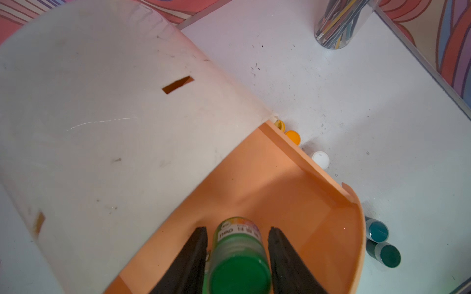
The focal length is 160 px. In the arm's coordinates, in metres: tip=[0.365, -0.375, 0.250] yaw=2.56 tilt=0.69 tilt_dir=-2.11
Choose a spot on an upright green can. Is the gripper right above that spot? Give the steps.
Upright green can: pixel (239, 275)
Spot straight below the gripper: (236, 237)
Error right in the picture ~ 0.003 m
Error up in the picture ~ -0.011 m
Picture right, in the arm's axes = (cos(yaw), sin(yaw)) = (cos(2.56), sin(2.56)) = (-0.836, 0.549)
Picture up, in the arm's axes = (-sin(yaw), cos(yaw)) = (-0.549, -0.836)
Move = error right * picture right + error up * picture up = 0.003 * (-0.836, 0.549) + (-0.011) * (-0.549, -0.836) = (0.004, 0.011) m
Goal = tip + move = (0.365, -0.375) + (0.004, 0.011) = (0.369, -0.364) m
Length of the move = sqrt(0.004**2 + 0.011**2) = 0.012 m
Lined up (within 0.02 m)? 0.012 < 0.02, so yes
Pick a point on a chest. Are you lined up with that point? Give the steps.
Chest: pixel (114, 114)
Spot straight below the gripper: (236, 237)
Error right in the picture ~ -0.075 m
Error up in the picture ~ 0.068 m
Picture right, in the arm's axes = (cos(yaw), sin(yaw)) = (cos(2.56), sin(2.56)) = (-0.836, 0.549)
Picture up, in the arm's axes = (-sin(yaw), cos(yaw)) = (-0.549, -0.836)
Move = error right * picture right + error up * picture up = -0.075 * (-0.836, 0.549) + 0.068 * (-0.549, -0.836) = (0.025, -0.098) m
Goal = tip + move = (0.365, -0.375) + (0.025, -0.098) = (0.390, -0.473) m
Length of the move = sqrt(0.025**2 + (-0.098)**2) = 0.101 m
Lined up (within 0.02 m)? 0.101 >= 0.02, so no
